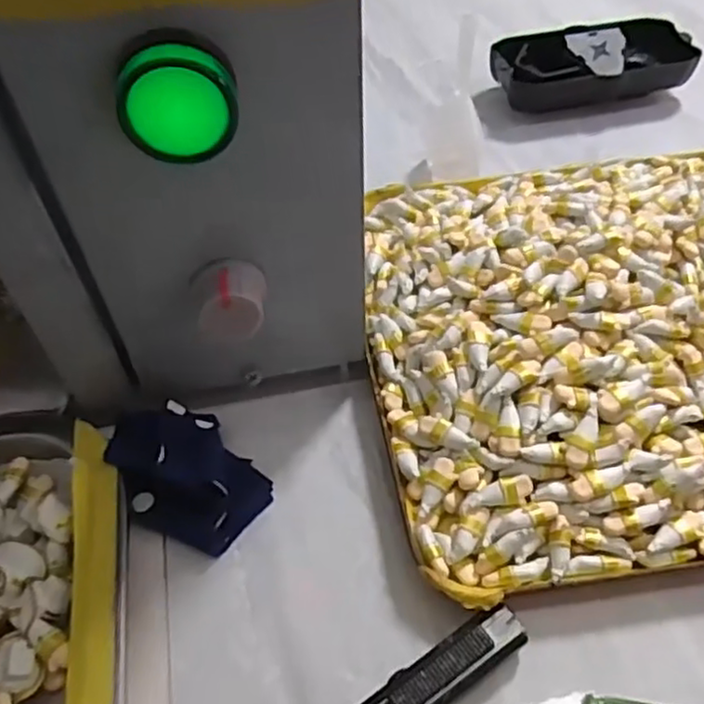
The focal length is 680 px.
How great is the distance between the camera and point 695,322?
0.26 meters

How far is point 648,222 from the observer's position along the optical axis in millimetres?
281

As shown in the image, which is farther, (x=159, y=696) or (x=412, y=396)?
(x=412, y=396)

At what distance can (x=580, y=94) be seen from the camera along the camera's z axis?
0.38 metres

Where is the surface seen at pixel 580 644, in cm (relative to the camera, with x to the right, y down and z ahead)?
(7.3, 9.3, 21.5)

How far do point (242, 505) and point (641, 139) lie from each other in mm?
290

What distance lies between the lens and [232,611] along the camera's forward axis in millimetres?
225

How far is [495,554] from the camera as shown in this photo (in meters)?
0.22

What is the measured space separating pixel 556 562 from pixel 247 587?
10.3 centimetres

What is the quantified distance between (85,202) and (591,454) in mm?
178

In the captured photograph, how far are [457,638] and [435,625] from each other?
0.048 ft

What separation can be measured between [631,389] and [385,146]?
197 mm

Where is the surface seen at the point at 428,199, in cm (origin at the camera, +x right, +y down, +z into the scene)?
(3.7, -7.3, 32.5)

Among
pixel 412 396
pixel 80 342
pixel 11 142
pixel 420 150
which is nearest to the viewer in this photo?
pixel 11 142

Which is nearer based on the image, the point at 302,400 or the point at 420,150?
the point at 302,400

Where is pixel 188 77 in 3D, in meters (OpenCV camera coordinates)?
(-0.038, -0.063, 0.156)

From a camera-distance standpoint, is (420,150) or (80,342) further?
(420,150)

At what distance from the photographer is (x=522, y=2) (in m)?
0.48

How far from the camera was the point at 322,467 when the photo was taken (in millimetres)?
258

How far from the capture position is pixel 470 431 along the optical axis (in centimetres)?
24.4

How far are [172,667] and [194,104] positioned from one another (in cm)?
17.0

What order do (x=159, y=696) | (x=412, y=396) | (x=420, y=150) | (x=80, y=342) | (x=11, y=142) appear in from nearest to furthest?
(x=11, y=142)
(x=159, y=696)
(x=80, y=342)
(x=412, y=396)
(x=420, y=150)

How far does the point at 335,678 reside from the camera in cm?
21.4
